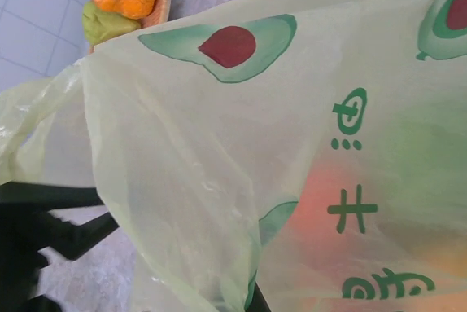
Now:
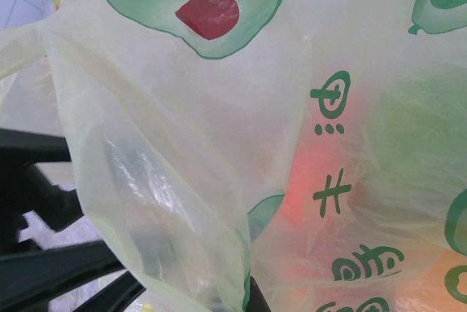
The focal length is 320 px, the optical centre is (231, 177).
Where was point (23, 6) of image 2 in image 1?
[63, 46]
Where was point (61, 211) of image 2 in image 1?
moved
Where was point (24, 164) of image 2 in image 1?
moved
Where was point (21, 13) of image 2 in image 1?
[61, 52]
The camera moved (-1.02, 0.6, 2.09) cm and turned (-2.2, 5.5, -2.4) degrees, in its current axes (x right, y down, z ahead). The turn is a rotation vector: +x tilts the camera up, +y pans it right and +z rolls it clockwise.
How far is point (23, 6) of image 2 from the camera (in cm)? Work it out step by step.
Match in image 1: (63, 46)
Lens distortion: small
With the camera's turn undone = (63, 46) rotated by (2.2, -5.5, 2.4) degrees = (25, 15)
Parallax in y = 15 - 6 = 9 px, too small to triangulate
Estimated depth ~ 60.5 cm
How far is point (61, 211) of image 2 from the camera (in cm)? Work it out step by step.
Match in image 1: it moved, so can't triangulate
Estimated depth ~ 17.2 cm
